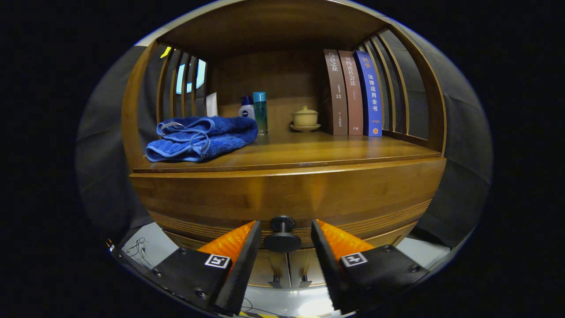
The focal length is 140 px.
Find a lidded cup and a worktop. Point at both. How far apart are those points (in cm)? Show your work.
Lidded cup: at (305, 118), depth ≈ 36.0 cm
Worktop: at (309, 152), depth ≈ 17.4 cm
Difference in the image plane ≈ 12.4 cm
Depth difference = 36.0 - 17.4 = 18.6 cm
Distance = √(difference in the image plane² + depth difference²) = √(12.4² + 18.6²) = 22.4 cm
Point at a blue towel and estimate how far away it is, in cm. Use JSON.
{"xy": [201, 138], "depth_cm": 17.6}
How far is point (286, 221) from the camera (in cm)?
12.8
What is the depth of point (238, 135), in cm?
24.6
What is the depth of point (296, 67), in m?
0.385
